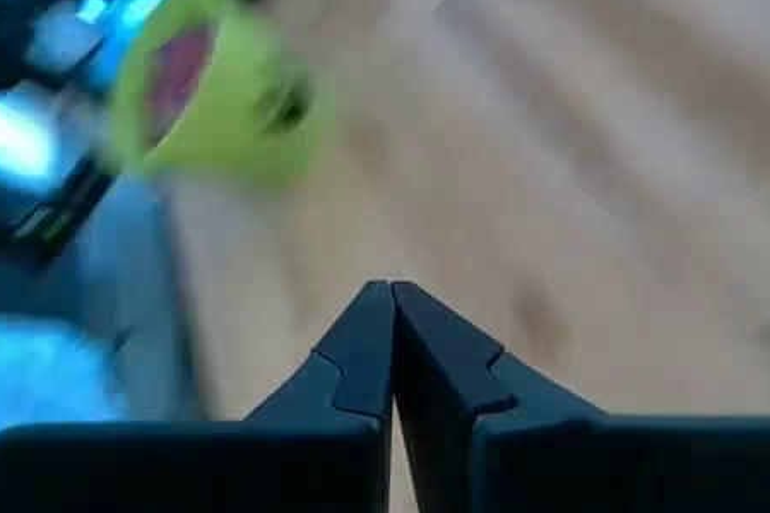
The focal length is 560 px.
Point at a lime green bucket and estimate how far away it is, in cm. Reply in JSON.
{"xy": [245, 132], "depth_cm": 39.5}
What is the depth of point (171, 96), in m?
0.410
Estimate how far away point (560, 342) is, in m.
0.266
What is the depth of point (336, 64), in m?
0.443
